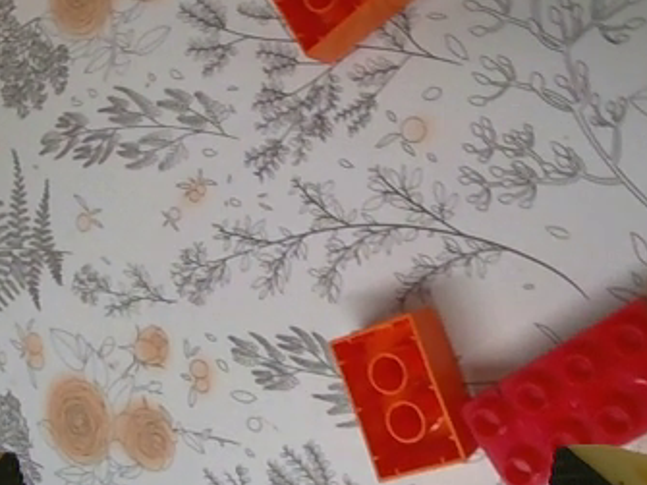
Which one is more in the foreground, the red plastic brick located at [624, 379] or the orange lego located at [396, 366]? the red plastic brick
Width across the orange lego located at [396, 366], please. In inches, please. 1.4in
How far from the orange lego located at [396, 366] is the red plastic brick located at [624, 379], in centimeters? 6.7cm
